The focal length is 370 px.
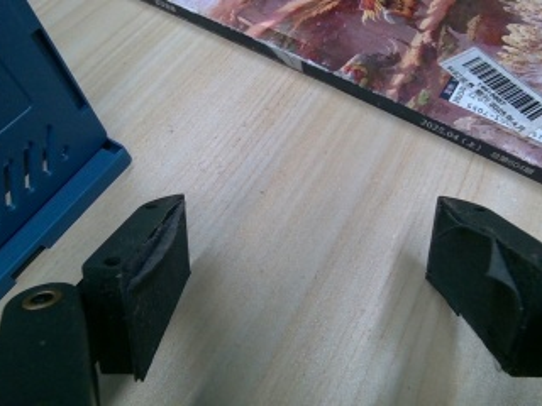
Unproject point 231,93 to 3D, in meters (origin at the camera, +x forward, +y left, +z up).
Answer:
(0.139, 0.015, 0.041)

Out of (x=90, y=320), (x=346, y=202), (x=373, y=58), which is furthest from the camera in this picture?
(x=373, y=58)

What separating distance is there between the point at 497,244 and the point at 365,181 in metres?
0.054

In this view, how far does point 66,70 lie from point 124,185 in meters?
0.038

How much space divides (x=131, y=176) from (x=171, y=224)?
0.048 meters

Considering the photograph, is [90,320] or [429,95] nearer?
[90,320]

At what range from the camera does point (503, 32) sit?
14.3cm

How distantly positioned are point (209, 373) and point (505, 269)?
71mm

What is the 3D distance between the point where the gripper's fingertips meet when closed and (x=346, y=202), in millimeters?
14

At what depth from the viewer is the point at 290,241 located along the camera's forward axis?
10.9 centimetres

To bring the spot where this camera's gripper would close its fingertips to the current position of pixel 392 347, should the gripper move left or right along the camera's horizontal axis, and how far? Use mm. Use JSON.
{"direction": "right", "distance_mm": 19}

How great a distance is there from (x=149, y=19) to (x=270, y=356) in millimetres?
147

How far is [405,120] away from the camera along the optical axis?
13.1 centimetres

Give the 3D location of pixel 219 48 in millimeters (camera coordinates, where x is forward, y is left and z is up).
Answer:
(151, 21, 64)

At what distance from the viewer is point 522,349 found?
63 mm

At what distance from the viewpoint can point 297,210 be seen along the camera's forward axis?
4.48 inches

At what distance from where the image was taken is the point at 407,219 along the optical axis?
11.2 cm

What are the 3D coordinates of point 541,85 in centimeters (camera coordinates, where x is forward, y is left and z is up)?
(12.8, -9.7, 4.2)

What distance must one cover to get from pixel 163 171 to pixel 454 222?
0.289 feet

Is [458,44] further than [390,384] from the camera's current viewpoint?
Yes

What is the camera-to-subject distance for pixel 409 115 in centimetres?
12.8

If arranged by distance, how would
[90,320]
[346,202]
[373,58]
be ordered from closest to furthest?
[90,320] → [346,202] → [373,58]

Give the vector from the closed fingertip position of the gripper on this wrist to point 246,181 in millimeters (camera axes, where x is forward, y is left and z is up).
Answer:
(6, 20, 14)

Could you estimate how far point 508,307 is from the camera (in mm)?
65

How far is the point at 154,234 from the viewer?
0.244 ft

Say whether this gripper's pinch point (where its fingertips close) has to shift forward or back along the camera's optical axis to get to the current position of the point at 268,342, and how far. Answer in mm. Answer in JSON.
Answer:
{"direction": "back", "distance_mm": 18}

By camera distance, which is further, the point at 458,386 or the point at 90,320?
the point at 458,386
